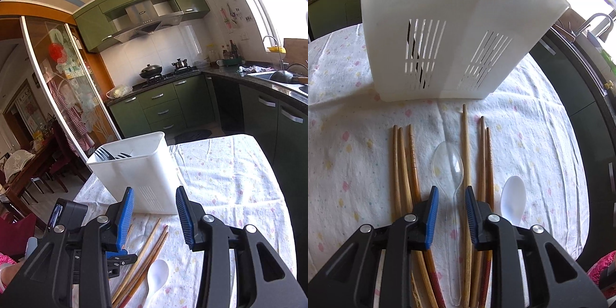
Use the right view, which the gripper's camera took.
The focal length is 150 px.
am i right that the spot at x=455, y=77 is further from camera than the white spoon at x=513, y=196 no
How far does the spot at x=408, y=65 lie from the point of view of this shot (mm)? roughly 94 mm
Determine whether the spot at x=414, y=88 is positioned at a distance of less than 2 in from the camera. no
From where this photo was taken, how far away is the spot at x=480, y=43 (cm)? roughly 9 cm
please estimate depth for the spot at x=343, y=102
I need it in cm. roughly 12 cm
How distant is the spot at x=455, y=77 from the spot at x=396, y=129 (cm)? roughly 7 cm
